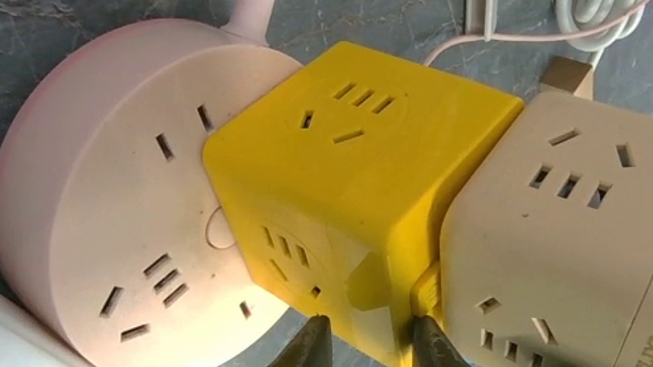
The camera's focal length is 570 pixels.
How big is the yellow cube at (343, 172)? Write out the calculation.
Real size: about 7.3 cm
Edge pixels: (289, 302), (393, 57)
Apparent size = sqrt((393 - 289)^2 + (302 - 57)^2) = 266 px
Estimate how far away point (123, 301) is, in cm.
14.3
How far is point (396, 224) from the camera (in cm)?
11.8
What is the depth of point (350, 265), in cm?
12.9
